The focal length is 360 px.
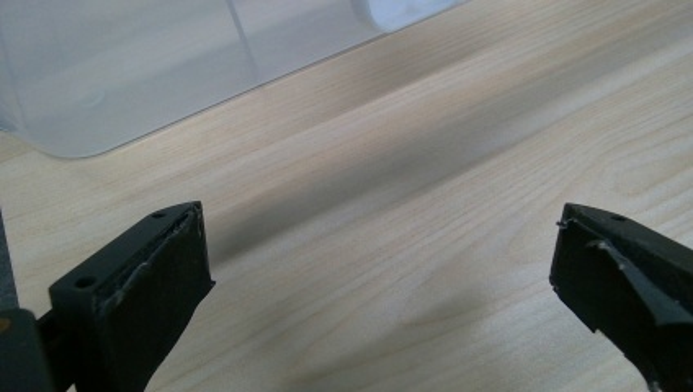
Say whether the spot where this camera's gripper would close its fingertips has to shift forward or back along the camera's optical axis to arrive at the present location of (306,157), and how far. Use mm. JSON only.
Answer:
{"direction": "forward", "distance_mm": 27}

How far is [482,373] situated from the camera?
0.12m

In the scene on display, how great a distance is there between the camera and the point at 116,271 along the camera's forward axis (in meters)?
0.06

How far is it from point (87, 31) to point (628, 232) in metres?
0.21

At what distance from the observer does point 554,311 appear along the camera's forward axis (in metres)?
0.12

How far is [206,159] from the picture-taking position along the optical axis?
0.459ft

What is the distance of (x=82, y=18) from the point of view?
161 millimetres

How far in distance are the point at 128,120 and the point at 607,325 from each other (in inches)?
6.74

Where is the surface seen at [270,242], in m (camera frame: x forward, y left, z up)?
(0.129, 0.028, -0.017)

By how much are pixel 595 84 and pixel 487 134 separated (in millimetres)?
55

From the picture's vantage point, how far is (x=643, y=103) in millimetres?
147

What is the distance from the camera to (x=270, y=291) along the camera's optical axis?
12.4 centimetres

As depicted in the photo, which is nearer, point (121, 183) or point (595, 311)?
point (595, 311)

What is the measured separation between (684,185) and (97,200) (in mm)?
225

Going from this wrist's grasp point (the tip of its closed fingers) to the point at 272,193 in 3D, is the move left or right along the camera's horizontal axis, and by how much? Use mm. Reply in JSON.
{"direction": "left", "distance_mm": 38}

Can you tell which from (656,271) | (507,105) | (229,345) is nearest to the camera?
(656,271)

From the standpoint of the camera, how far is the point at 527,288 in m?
0.12

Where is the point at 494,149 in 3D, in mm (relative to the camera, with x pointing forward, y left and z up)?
(141, -59, 19)

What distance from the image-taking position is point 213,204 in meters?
0.13

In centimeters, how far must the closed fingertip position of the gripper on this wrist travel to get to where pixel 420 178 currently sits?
3.3

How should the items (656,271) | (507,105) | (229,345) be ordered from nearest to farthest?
(656,271), (229,345), (507,105)

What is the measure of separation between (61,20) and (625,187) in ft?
0.82

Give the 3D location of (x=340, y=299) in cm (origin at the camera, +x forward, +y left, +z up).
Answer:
(12.3, 0.2, -3.6)

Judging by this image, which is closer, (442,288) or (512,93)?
(442,288)

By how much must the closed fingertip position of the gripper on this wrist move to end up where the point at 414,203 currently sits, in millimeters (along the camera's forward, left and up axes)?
(20, -16, 5)

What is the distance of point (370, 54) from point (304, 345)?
0.12 meters

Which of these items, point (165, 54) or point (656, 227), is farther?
point (165, 54)
